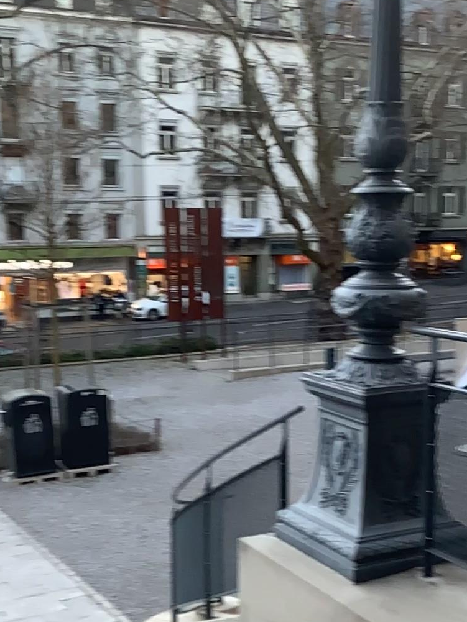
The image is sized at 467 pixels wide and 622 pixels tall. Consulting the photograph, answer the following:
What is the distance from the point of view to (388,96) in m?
3.89

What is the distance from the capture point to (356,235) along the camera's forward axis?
4.04 metres

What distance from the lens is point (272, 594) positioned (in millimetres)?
4087

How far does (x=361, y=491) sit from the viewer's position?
3963mm

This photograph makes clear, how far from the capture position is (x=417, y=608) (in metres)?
3.56

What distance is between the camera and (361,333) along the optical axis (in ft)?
13.3

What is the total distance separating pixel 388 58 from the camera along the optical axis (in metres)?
3.88

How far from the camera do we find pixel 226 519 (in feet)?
14.7
